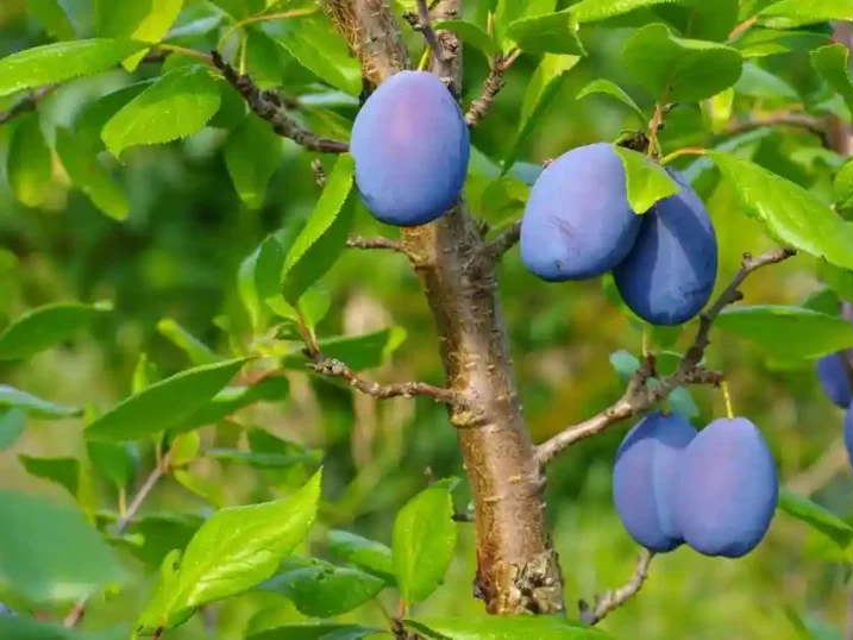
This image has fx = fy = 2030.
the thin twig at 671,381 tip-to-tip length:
103 mm
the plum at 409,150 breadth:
32 mm
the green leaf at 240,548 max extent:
57 mm
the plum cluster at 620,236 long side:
58 mm
